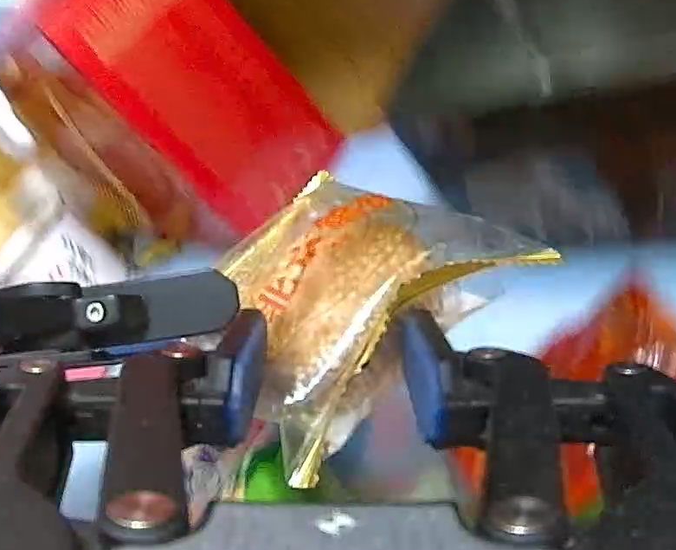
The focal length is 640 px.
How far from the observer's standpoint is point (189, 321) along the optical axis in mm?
157

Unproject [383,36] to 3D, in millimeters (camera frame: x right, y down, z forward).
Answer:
(28, -145, 378)

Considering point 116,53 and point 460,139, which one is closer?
point 460,139

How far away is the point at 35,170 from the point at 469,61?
41.8cm

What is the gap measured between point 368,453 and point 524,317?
0.260 feet

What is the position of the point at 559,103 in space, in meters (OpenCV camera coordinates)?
(0.071, -0.053, 0.193)

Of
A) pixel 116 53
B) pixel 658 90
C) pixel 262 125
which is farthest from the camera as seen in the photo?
pixel 262 125

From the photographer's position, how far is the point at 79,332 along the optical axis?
15.0 cm

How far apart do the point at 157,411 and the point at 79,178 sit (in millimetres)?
465

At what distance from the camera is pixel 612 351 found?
19.9 centimetres

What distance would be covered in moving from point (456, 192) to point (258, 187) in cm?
16.0

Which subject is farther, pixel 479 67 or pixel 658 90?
pixel 479 67

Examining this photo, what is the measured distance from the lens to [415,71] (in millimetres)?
241

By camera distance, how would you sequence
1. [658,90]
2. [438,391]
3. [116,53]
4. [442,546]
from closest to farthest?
[442,546], [438,391], [658,90], [116,53]

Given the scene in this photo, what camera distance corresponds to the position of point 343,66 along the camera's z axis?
16.06 inches

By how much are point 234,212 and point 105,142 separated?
0.103 meters

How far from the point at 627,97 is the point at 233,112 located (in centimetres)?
24.5

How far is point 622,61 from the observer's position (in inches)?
6.59

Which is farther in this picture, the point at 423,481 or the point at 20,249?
the point at 20,249

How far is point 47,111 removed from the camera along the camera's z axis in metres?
0.386

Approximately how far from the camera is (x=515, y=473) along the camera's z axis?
6.8cm

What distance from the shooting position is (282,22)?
15.85 inches

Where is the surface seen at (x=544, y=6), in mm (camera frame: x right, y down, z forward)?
(76, -95, 212)
